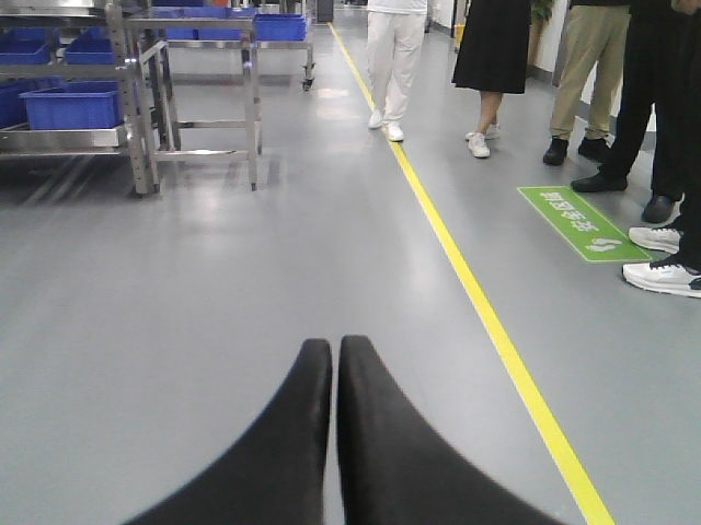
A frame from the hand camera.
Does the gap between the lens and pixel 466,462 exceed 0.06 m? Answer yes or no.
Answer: yes
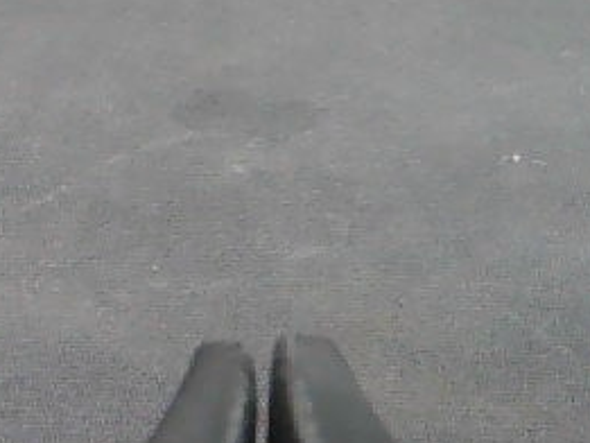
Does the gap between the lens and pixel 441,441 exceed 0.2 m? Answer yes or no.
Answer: yes
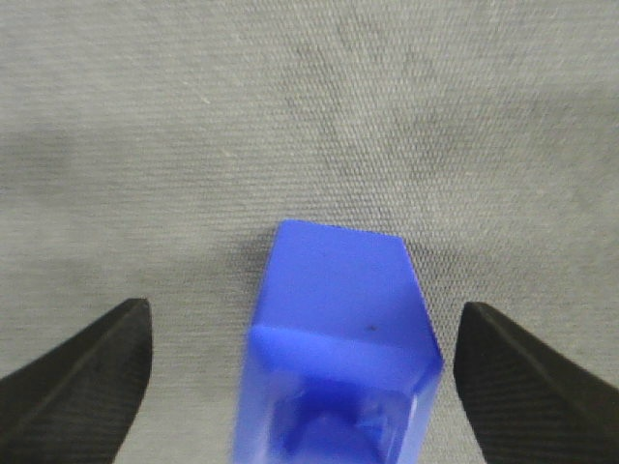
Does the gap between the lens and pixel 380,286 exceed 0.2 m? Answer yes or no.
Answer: no
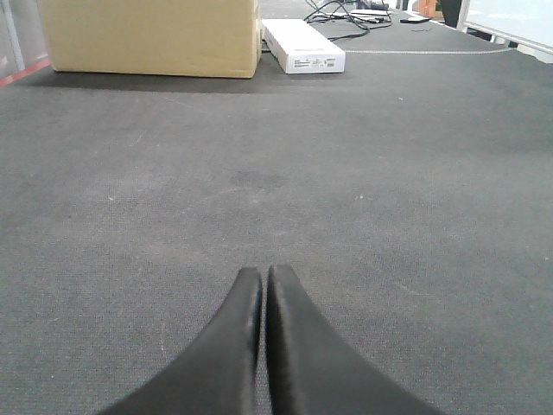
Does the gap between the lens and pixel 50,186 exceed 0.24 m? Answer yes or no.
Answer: yes
